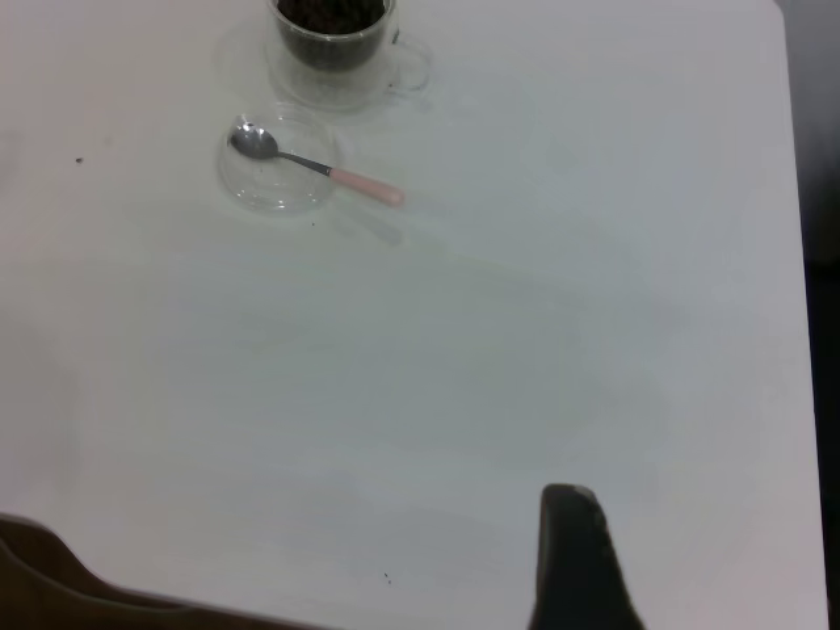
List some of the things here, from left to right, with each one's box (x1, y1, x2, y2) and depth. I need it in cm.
- clear glass saucer: [218, 102, 340, 213]; 56.1 cm
- spoon with pink handle: [228, 117, 406, 207]; 57.1 cm
- clear glass cup: [265, 0, 430, 110]; 57.9 cm

